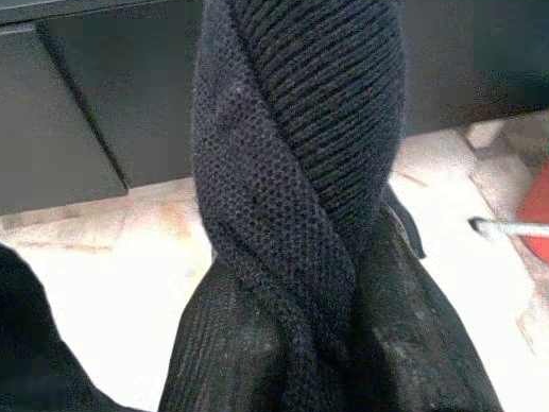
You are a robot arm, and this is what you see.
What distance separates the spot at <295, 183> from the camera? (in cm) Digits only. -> 5.8
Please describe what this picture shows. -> A dark, ribbed and textured knitted fabric hangs between the dark gripper jaws above a pale, brightly lit surface, with dark panels behind it.
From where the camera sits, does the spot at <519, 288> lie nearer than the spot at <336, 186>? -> no
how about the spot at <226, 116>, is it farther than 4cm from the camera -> yes
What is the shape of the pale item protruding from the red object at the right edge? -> It is thin and rod-like, with a dark tip.
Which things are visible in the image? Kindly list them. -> Dark knitted fabric, gripper jaws, dark panels, pale surface, partial red object
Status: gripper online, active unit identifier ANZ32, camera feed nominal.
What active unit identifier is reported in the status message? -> The reported active unit identifier is ANZ32.
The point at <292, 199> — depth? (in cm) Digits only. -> 5.8
